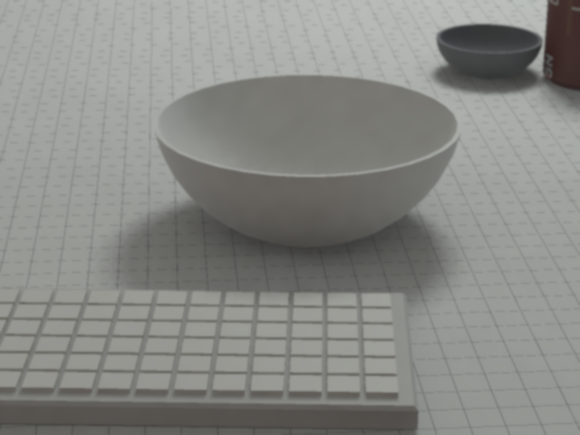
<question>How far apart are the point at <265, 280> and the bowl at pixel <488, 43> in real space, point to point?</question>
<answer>It's about 488 mm.</answer>
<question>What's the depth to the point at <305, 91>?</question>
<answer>Around 1043 mm.</answer>
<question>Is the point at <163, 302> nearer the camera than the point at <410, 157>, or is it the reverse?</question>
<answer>The nearer one is the point at <163, 302>.</answer>
